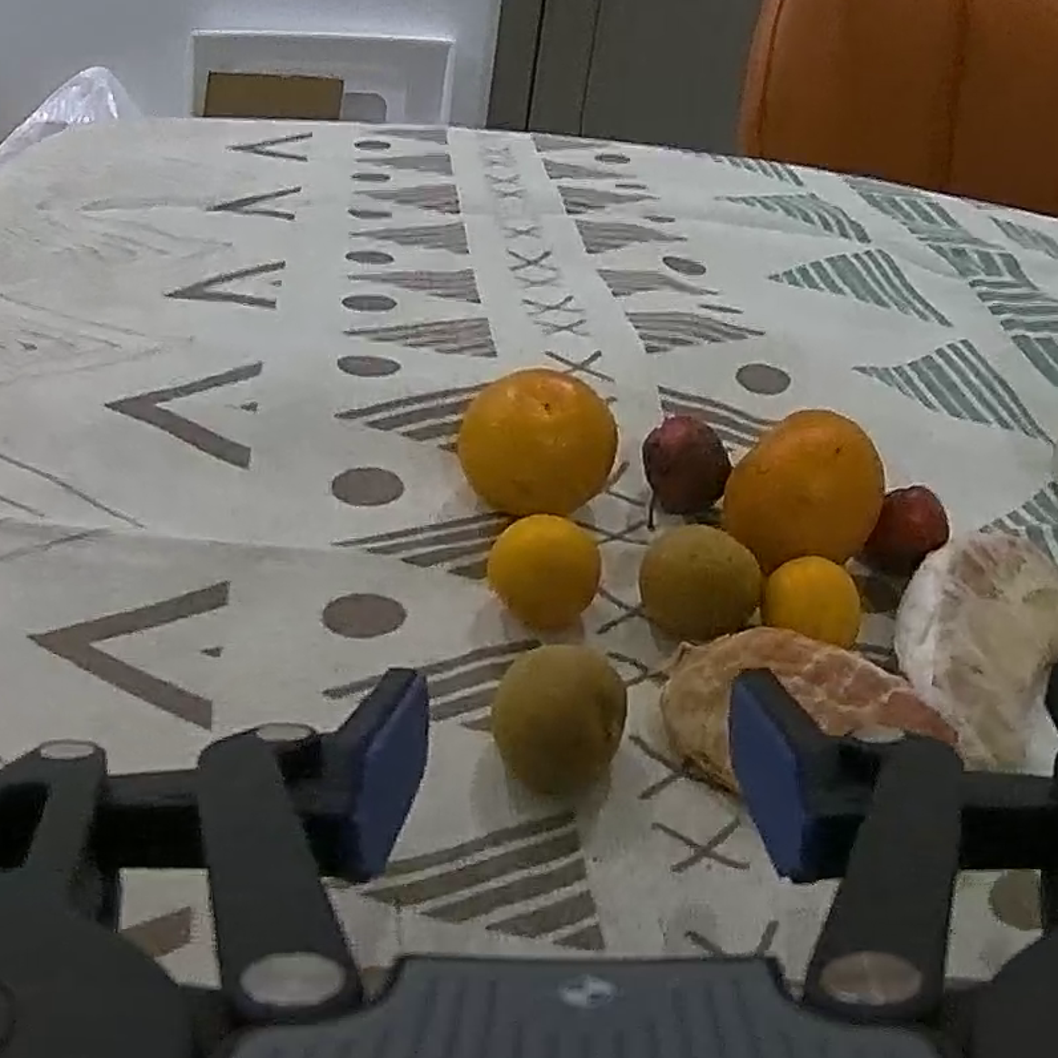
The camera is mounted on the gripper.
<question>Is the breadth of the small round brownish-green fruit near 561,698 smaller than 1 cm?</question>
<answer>no</answer>
